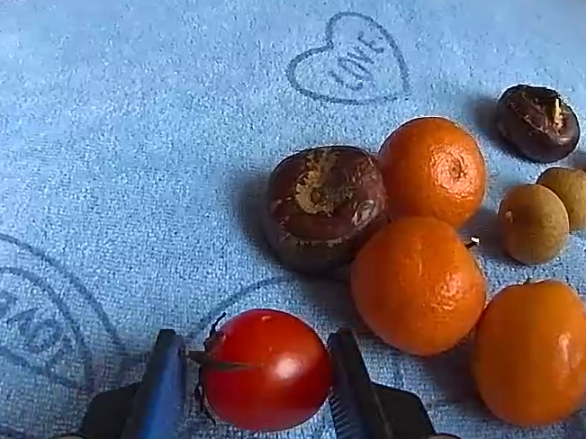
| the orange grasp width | 4 cm |
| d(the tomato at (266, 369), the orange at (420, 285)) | 5 cm |
